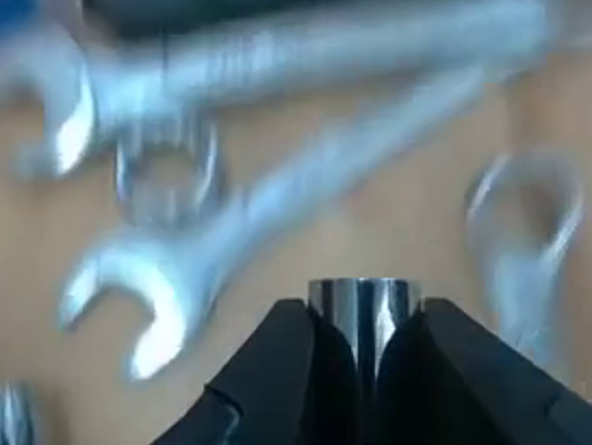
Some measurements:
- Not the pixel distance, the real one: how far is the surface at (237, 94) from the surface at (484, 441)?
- About 99 millimeters
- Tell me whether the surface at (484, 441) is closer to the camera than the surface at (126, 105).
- Yep
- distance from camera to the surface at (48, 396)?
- About 140 millimeters
